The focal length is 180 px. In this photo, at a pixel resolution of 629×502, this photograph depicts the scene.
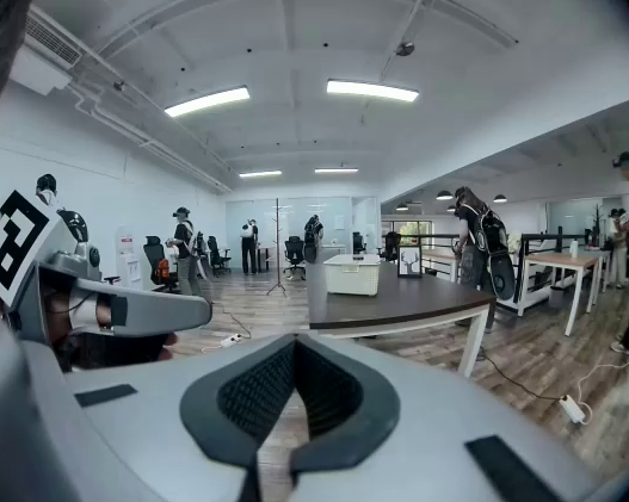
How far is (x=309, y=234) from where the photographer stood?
14.254 feet

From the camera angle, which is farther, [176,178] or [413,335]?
[176,178]

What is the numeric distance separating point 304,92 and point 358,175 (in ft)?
10.783

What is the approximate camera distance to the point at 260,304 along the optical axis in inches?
105.33

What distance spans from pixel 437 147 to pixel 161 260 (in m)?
5.529

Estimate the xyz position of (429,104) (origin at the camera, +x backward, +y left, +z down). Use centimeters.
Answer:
(-254.5, -222.3, -273.4)

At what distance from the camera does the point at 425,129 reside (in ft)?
10.036

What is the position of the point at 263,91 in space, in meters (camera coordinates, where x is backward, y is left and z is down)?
(-2.595, 0.896, -2.987)

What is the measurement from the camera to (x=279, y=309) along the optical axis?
2.523m

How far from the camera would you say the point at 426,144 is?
10.514 feet

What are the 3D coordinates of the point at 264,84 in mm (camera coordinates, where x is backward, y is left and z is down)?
(-2426, 831, -2986)

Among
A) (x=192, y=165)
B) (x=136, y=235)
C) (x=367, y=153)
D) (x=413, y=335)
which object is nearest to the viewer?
(x=413, y=335)

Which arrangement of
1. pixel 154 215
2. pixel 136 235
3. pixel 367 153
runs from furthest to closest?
pixel 367 153, pixel 154 215, pixel 136 235

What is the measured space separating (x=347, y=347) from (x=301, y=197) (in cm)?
568.7

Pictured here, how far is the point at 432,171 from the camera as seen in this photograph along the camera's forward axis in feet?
10.732

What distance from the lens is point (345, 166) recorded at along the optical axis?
198.10 inches

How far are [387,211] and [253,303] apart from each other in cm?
462.6

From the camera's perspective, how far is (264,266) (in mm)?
5172

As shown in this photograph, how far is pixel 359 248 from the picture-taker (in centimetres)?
552.1

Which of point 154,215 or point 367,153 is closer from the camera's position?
point 154,215

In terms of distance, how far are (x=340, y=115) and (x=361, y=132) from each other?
864 mm

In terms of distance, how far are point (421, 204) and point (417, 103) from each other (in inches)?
118.57
